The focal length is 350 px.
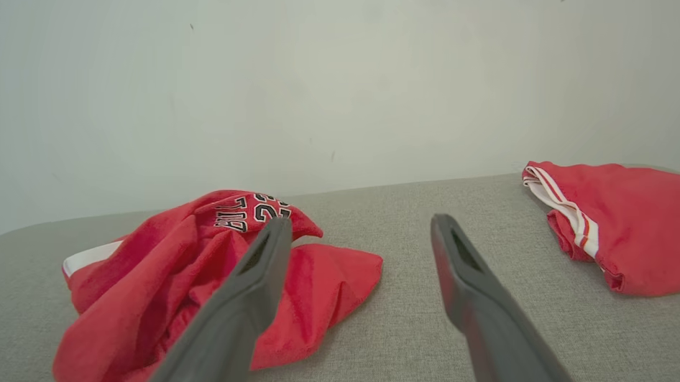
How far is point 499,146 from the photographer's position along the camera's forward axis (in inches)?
22.86

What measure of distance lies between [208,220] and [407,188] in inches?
10.05

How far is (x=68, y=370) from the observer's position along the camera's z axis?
0.559ft

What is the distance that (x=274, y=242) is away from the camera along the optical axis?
0.100 metres

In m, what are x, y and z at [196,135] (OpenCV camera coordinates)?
(-0.257, -0.099, 0.668)

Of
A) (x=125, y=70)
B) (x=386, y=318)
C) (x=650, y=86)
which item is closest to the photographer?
(x=386, y=318)

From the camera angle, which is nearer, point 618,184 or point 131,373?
point 131,373

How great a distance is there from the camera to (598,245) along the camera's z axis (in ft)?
0.784

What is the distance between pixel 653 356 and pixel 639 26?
0.521 m

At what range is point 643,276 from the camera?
0.217 meters

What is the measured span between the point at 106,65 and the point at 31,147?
0.258 metres

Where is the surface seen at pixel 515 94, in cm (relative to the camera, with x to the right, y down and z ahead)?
(27.8, -15.5, 54.8)

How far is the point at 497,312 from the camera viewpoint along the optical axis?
0.234 feet

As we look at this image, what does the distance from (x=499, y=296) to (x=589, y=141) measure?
0.615 metres

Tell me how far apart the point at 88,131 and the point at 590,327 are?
82.8 cm

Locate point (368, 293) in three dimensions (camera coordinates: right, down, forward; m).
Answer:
(0.021, 0.077, 0.261)

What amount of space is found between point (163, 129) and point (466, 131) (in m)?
0.537

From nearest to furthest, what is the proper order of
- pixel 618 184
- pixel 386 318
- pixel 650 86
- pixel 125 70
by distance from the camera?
1. pixel 386 318
2. pixel 618 184
3. pixel 650 86
4. pixel 125 70

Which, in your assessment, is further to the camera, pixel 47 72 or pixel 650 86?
pixel 47 72

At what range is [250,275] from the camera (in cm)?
8.8

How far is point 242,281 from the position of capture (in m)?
0.086

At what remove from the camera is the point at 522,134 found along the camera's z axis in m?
0.567

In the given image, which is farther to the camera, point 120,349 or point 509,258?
point 509,258
